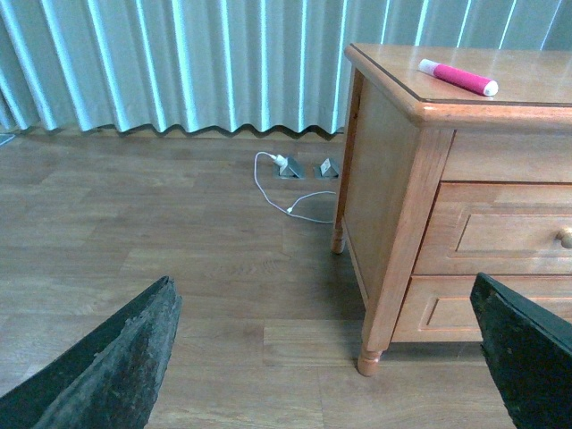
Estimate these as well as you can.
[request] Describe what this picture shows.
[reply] A pink marker with a white end lies on top of a wooden cabinet with drawers, with a wood-look floor, a white cable and a pale blue-green curtain behind, and two dark gripper fingers in the foreground.
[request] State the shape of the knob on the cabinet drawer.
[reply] Round
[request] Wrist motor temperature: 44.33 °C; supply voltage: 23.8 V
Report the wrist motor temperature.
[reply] The wrist motor temperature is 44.33 °C.
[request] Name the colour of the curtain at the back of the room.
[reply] Light blue-green
[request] For the fingertips to meet the pink marker @ (459,77), what sideways, vertical and forward/back shift is required? I need it in meters. Reply in plain English.
[reply] It's 0.195 m right, 0.007 m up and 0.362 m forward.
